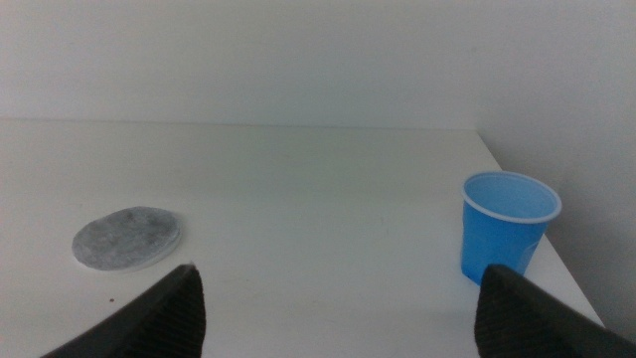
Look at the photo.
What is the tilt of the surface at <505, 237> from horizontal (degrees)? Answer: 86
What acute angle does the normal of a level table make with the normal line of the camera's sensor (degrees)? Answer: 61
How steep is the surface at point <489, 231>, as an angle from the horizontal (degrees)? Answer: 84
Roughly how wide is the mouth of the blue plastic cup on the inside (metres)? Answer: 0.060
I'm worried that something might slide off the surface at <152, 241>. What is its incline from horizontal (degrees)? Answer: 1
